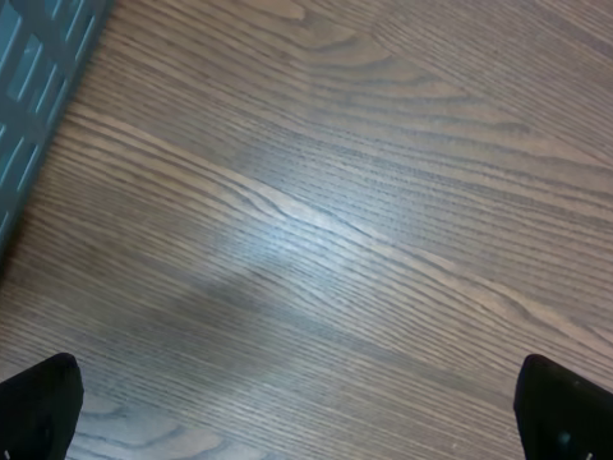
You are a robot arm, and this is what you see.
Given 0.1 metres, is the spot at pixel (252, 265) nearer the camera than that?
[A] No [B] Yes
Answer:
[A]
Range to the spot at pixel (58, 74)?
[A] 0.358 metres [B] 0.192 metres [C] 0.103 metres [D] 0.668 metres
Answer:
[B]
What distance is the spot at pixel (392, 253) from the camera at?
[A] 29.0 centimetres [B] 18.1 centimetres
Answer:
[A]
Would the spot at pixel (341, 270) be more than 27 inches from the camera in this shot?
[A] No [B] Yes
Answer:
[A]
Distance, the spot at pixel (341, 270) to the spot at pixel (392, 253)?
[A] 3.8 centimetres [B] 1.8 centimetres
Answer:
[A]
